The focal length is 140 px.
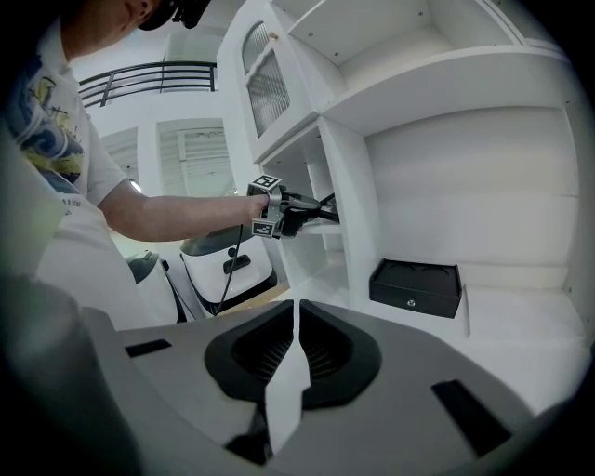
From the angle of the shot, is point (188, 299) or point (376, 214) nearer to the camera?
point (376, 214)

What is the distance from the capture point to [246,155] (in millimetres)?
1064

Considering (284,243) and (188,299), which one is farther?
(188,299)

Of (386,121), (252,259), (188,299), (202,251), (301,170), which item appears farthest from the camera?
(188,299)

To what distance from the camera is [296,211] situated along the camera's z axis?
36.1 cm

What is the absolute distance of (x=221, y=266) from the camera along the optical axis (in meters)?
0.708

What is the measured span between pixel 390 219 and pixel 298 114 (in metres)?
0.397

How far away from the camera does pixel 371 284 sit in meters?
0.367

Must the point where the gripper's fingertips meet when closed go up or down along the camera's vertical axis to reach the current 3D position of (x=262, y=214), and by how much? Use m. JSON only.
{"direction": "up", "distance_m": 0.103}

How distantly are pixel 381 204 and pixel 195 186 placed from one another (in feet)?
14.339

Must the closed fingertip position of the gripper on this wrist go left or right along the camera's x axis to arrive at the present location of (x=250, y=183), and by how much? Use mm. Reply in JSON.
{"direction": "left", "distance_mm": 115}

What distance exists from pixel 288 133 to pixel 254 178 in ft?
2.884

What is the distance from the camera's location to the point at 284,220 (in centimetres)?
36.0

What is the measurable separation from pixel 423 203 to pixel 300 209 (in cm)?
35.3

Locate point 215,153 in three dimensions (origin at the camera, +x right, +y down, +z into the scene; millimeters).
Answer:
(-1762, -1738, 2489)

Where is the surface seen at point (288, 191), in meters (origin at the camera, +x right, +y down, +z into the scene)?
(-0.025, -0.114, 0.358)

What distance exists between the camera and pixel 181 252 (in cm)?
74.0

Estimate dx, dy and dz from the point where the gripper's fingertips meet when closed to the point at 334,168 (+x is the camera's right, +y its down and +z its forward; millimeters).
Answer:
(79, -186, 154)

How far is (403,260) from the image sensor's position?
40.5 cm

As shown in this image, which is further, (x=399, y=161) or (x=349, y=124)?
(x=399, y=161)

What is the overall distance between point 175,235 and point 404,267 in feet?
2.022

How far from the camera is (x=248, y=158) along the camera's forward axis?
3.463 ft

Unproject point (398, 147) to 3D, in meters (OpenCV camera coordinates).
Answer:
(0.290, -0.256, 0.316)

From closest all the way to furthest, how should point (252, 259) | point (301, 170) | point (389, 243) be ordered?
point (389, 243) < point (301, 170) < point (252, 259)

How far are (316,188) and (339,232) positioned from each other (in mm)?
349

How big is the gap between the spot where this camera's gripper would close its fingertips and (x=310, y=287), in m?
0.450

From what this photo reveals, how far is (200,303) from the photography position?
2.417 ft
